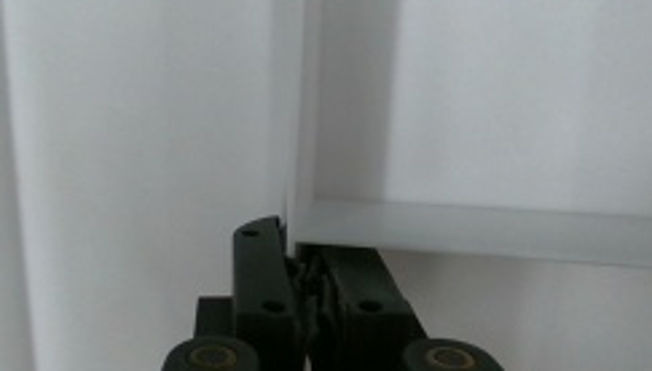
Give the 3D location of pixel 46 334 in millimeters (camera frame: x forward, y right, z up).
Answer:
(128, -66, -35)

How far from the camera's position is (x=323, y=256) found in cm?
8.4

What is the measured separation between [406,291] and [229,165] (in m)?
0.041

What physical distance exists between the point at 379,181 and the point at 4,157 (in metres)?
0.081

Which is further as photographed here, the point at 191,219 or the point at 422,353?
the point at 191,219

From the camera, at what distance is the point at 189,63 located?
0.110 meters

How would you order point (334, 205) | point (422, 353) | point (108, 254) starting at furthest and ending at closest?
point (108, 254) → point (334, 205) → point (422, 353)

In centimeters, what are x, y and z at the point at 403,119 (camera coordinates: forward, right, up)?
(10.6, 1.3, 1.1)

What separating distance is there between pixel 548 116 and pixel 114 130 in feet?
0.262

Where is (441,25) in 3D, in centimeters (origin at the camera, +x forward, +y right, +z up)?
(10.2, 1.8, 2.6)

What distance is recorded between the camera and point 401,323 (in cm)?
7.0

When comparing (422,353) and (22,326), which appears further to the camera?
(22,326)

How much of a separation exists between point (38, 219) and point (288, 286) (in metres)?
0.075

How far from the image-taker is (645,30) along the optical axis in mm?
99

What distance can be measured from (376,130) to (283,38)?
2.3cm

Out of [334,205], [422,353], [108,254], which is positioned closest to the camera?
[422,353]

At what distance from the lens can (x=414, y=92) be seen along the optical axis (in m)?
0.105

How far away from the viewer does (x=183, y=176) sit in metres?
0.114

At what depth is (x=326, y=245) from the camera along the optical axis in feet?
0.284

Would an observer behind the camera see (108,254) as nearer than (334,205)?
No

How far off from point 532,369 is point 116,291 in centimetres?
8.5

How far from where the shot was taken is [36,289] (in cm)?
12.6

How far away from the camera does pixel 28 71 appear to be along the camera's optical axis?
11.5 centimetres
